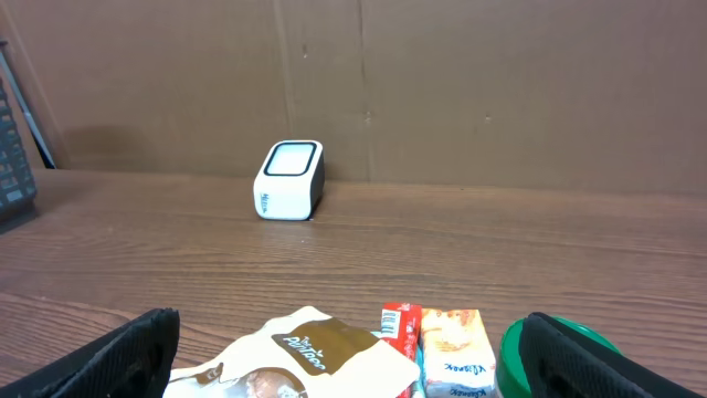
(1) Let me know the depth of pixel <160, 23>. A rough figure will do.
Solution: 65 cm.
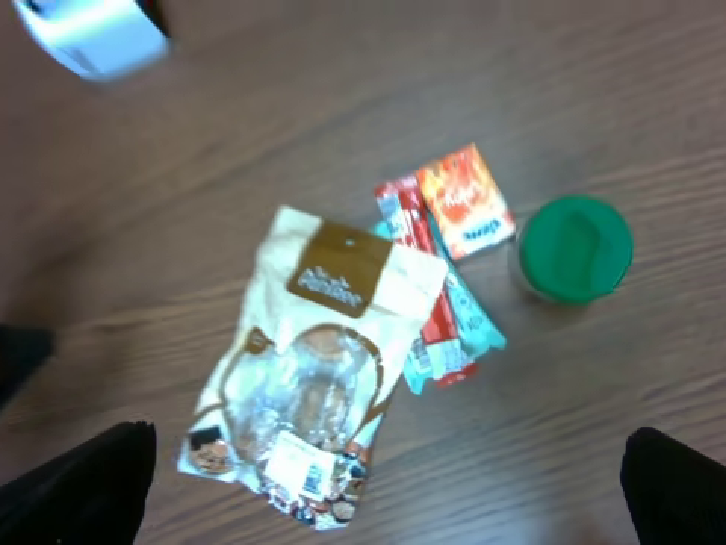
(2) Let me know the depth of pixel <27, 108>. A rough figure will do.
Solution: 48 cm.
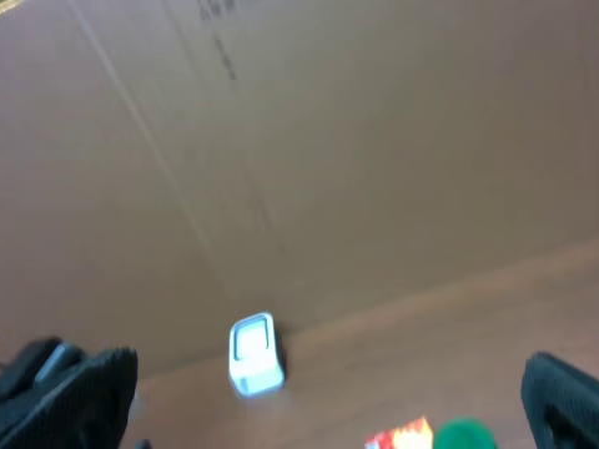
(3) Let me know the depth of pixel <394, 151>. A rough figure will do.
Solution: 72 cm.
